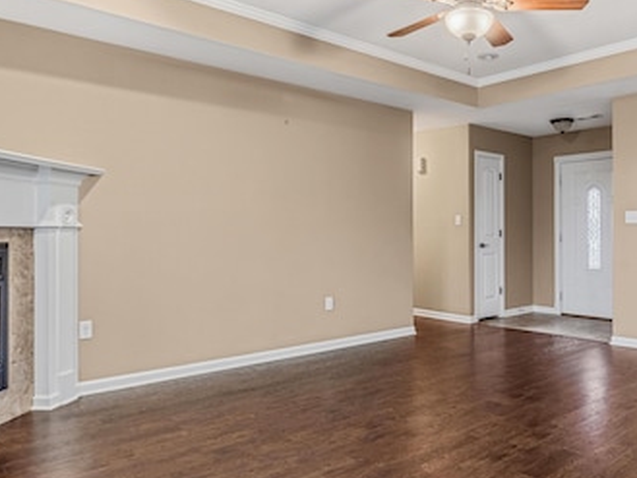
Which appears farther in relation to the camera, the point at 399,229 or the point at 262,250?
the point at 399,229

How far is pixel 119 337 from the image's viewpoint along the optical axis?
4208mm

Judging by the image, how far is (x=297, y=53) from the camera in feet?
14.3

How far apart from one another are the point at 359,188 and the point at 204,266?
1735 millimetres

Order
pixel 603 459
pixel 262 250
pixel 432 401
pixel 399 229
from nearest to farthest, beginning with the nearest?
pixel 603 459 < pixel 432 401 < pixel 262 250 < pixel 399 229

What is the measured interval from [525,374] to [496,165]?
3.48 meters

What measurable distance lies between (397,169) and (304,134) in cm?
118

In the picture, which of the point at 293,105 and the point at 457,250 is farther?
the point at 457,250

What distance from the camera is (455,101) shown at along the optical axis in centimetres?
549

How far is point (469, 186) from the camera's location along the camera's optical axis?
6.45 metres

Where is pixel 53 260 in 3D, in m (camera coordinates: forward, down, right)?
(3.76, 0.13, -1.60)

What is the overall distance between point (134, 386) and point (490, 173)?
4709mm

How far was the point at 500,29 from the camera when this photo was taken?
324cm

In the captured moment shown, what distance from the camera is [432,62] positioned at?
5106 millimetres

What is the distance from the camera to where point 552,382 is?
12.7 ft

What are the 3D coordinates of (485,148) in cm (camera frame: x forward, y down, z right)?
(664, -113, 208)

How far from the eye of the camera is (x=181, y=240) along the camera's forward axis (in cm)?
445

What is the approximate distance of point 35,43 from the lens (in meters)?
3.93

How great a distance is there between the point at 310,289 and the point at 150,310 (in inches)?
55.7

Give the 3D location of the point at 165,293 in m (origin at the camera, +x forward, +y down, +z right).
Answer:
(4.39, 0.40, -1.10)

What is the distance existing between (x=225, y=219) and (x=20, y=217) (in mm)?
1455

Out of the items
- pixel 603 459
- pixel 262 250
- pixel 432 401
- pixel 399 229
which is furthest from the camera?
pixel 399 229

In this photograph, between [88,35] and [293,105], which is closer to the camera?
[88,35]
